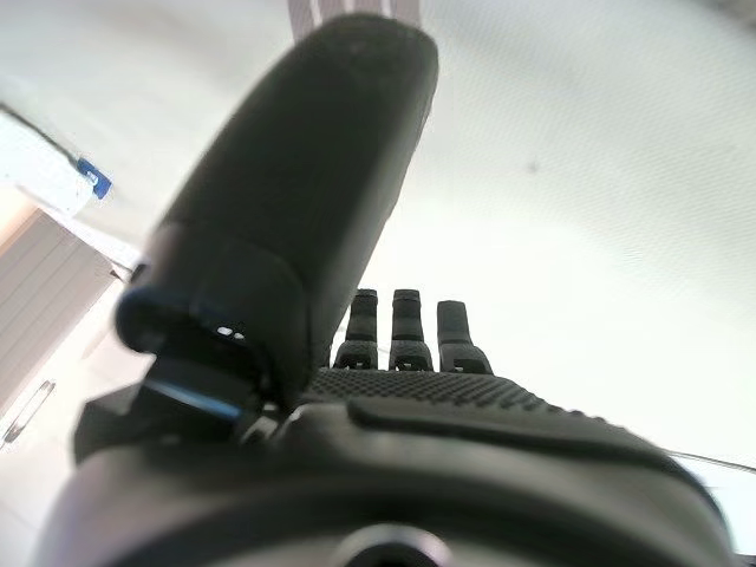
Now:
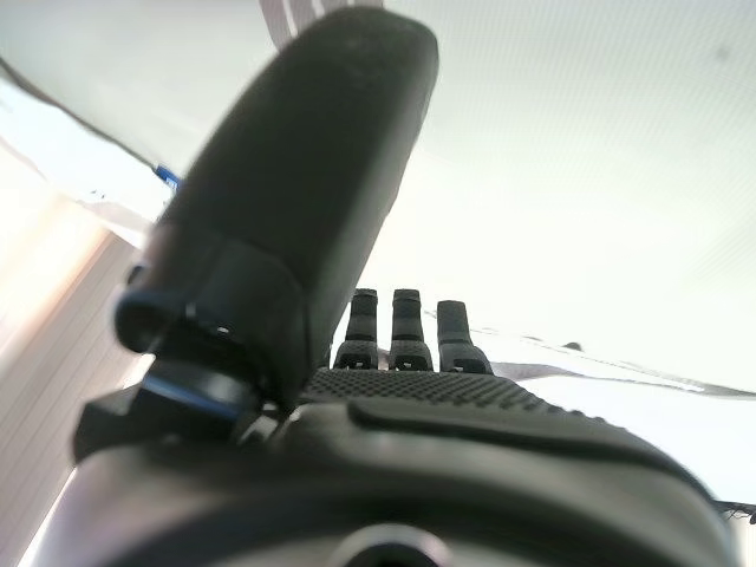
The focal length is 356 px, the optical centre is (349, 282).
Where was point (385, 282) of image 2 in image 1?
hidden
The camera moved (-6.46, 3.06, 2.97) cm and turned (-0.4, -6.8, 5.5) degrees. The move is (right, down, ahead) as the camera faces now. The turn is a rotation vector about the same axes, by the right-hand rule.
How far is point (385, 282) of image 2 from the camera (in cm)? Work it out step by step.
In image 1: hidden, so can't triangulate
Depth: about 58.4 cm
